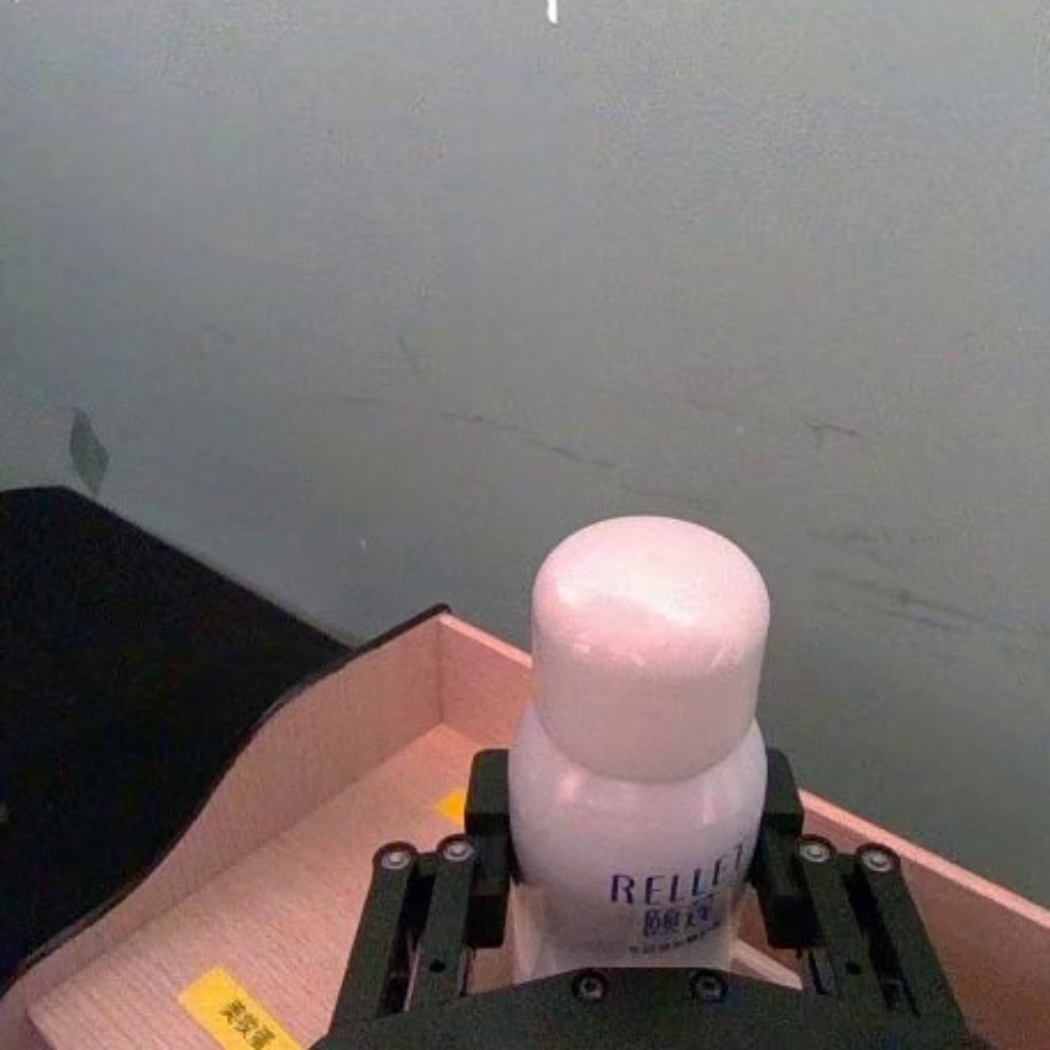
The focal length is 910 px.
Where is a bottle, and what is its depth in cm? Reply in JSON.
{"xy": [635, 752], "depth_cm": 12.4}
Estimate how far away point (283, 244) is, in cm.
49.7
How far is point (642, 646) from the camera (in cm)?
11.7
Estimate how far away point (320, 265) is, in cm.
48.3
